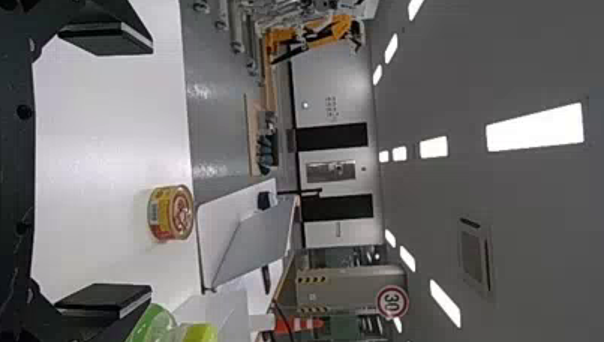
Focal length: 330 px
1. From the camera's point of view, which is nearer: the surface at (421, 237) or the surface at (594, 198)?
surface at (594, 198)
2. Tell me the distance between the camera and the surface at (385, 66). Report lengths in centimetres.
838
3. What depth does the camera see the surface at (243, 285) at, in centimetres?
119
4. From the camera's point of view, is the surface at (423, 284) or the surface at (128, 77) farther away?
surface at (423, 284)
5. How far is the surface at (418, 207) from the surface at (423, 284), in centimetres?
147
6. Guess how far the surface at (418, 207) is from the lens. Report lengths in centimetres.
614
